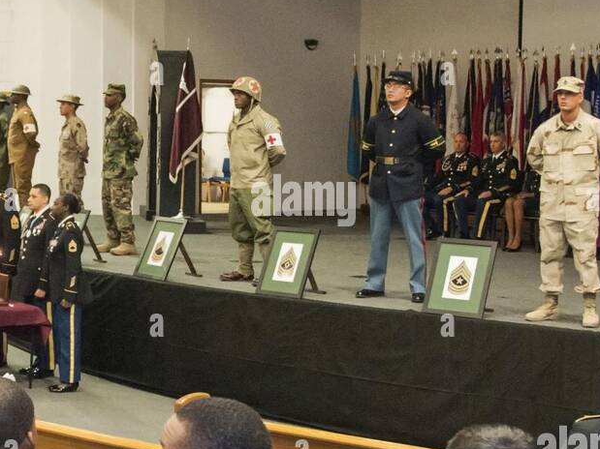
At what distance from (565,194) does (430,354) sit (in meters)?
1.23

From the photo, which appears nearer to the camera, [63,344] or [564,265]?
[63,344]

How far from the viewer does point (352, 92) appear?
15.8 meters

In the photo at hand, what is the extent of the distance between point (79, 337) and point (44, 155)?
20.1ft

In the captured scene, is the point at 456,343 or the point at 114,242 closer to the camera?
the point at 456,343

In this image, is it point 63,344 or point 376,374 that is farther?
point 63,344

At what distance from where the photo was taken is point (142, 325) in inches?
352

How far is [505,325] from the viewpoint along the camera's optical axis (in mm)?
6835

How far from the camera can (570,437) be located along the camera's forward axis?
18.1 feet

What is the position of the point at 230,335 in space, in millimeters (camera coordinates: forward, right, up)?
(8239, -479, -761)

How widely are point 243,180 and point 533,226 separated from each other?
14.8 feet

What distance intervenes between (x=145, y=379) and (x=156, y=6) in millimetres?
6579

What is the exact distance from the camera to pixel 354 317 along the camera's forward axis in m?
7.50

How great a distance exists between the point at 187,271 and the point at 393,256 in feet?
7.29

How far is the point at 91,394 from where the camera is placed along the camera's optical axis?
341 inches

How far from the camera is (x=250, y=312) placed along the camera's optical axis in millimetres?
8070

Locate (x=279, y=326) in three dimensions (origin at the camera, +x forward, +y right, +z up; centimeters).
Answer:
(790, -13, -67)

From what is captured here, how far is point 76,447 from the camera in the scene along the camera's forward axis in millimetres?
4200

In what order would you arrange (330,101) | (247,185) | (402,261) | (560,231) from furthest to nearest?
(330,101) → (402,261) → (247,185) → (560,231)

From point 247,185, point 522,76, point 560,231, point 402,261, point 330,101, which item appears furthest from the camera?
point 330,101

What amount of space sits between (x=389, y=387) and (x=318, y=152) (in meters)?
8.80

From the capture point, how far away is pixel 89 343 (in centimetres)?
954

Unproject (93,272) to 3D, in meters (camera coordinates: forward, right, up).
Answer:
(9.49, -1.63, -0.38)
